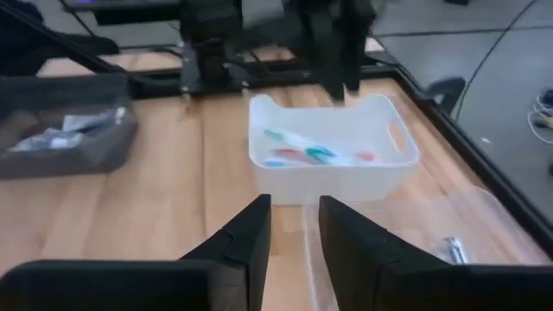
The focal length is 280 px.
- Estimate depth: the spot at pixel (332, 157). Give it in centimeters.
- 38.6 centimeters
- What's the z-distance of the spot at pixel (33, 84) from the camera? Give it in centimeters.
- 43.8 centimeters
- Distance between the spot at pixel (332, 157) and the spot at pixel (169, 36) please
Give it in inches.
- 24.0 inches
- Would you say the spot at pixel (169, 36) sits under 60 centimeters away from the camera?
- no
